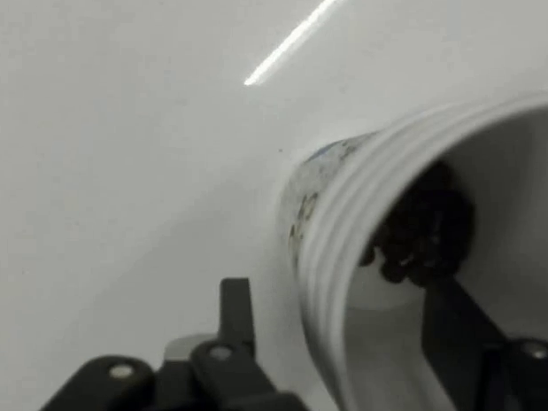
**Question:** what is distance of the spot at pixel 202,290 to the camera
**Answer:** around 26.3 cm

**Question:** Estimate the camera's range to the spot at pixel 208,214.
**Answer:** around 25.8 cm

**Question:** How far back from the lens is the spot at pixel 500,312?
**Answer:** around 23.1 cm

